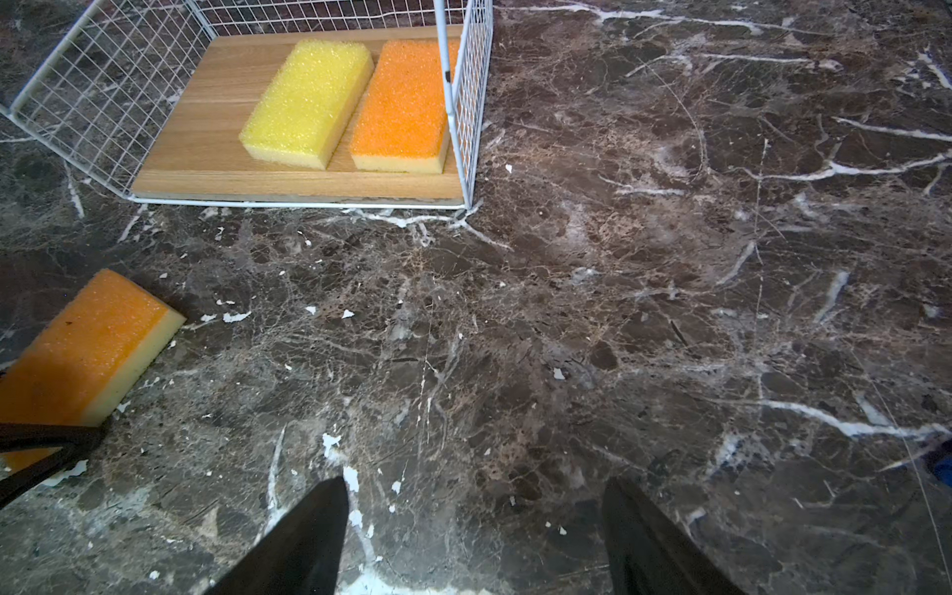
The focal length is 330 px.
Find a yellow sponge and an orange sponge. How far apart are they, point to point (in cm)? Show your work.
Yellow sponge: pixel (299, 118), depth ≈ 26.6 cm
Orange sponge: pixel (401, 135), depth ≈ 24.9 cm
Gap across the image ≈ 8.8 cm
Depth gap = 26.6 - 24.9 = 1.7 cm
Total distance = √(gap across the image² + depth gap²) = √(8.8² + 1.7²) = 9.0 cm
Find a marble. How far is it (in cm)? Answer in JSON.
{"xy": [676, 319], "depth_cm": 21.4}
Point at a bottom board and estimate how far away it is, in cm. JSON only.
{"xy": [200, 166], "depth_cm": 28.7}
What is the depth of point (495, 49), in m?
0.321
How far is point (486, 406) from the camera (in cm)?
20.7
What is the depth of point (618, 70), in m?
0.296
